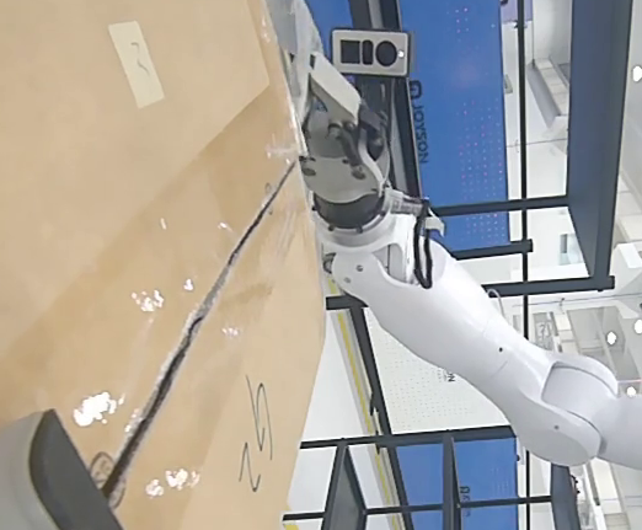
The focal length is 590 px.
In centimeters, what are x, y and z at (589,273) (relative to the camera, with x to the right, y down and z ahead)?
(46.4, 0.5, 100.1)

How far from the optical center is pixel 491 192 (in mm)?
3163

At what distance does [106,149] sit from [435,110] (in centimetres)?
300.4

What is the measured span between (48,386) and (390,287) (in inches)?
16.91

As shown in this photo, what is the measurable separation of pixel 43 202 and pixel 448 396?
372.1 cm

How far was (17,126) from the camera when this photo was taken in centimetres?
13.9

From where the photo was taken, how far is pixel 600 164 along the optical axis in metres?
0.932

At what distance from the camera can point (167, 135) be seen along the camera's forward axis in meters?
0.209

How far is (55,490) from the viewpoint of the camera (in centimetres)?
8.8

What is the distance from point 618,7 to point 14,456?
93.1 centimetres

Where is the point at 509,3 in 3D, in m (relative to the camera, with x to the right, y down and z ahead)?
(0.823, -1.123, 2.790)

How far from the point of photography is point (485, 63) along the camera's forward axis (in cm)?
289.5

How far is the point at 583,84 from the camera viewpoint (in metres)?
0.981

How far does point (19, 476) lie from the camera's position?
0.087 metres

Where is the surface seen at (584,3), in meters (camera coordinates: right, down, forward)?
(0.388, -0.384, 0.928)

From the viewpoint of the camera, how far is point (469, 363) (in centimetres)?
56.6
